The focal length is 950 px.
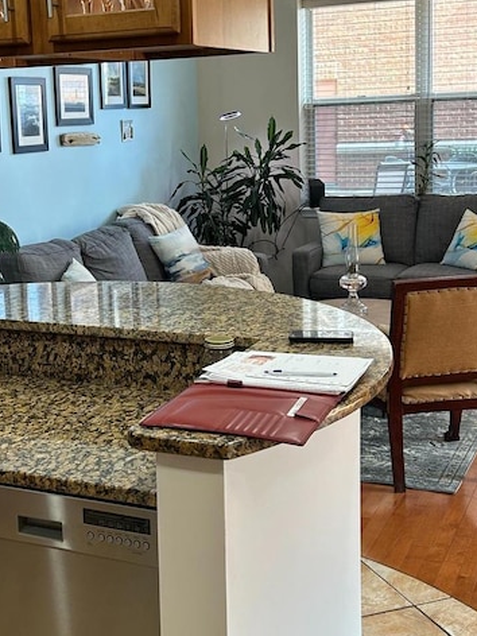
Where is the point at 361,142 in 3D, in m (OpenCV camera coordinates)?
(0.95, -1.36, 7.36)

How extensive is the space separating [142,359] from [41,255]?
2.45 m

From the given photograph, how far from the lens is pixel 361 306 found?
527cm

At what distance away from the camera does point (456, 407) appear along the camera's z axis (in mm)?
4139

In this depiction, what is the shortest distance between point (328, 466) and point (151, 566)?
0.55m

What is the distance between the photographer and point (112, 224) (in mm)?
6081

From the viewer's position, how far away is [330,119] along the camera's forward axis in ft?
24.3

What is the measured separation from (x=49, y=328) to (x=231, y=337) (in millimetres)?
528

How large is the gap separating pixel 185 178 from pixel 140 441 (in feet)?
19.2

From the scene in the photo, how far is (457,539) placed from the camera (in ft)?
12.2

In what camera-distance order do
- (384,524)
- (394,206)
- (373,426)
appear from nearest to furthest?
1. (384,524)
2. (373,426)
3. (394,206)

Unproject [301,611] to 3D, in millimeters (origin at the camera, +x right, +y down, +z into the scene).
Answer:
(134, 636, 2149)

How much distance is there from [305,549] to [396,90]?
219 inches

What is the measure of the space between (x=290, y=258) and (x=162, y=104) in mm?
1608

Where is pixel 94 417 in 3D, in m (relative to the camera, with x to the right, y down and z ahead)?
(-0.35, 0.24, 2.35)

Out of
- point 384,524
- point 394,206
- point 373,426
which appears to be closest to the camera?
point 384,524

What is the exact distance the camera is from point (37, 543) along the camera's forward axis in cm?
201

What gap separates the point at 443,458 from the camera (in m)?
4.48

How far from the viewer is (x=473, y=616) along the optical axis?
3192mm

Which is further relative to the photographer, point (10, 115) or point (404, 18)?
point (404, 18)

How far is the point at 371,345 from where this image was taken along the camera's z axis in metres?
2.37

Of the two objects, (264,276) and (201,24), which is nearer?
(201,24)
